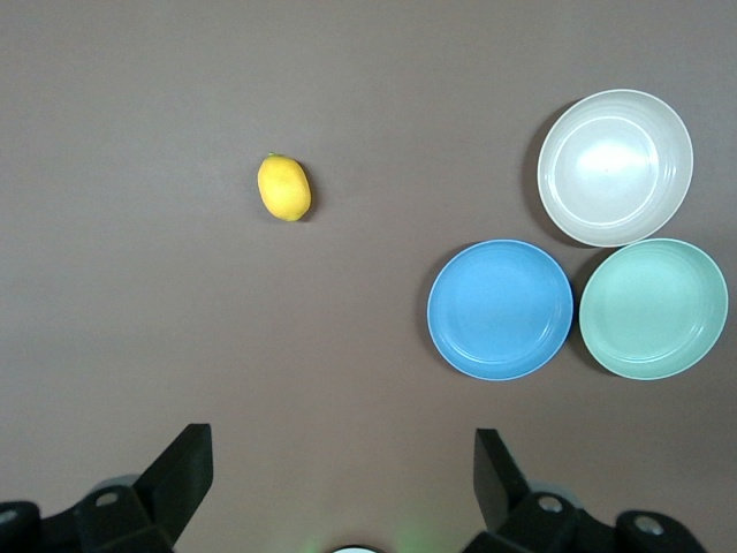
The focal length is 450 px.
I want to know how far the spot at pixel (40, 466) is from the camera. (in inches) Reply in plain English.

The spot at pixel (40, 466) is at a depth of 27.5 inches.

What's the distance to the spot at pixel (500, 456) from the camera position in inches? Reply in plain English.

Seen from the camera, the spot at pixel (500, 456) lies at a depth of 5.1 inches.

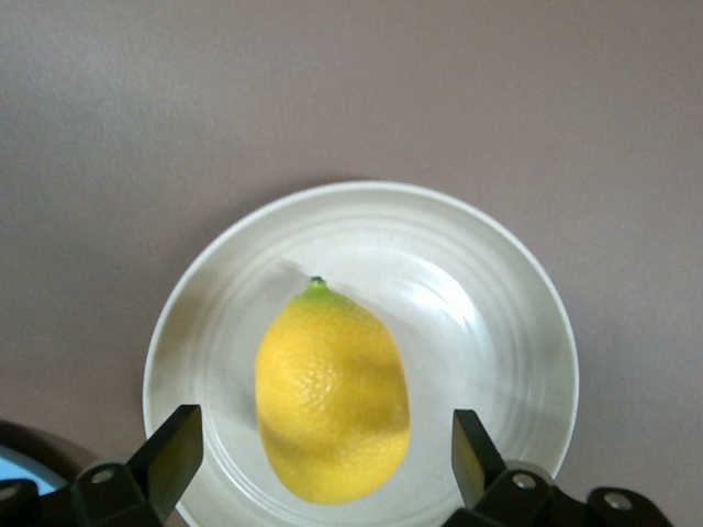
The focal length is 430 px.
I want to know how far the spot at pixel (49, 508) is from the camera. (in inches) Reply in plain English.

The spot at pixel (49, 508) is at a depth of 3.9 inches.

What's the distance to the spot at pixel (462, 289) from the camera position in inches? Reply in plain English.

Seen from the camera, the spot at pixel (462, 289) lies at a depth of 7.9 inches.

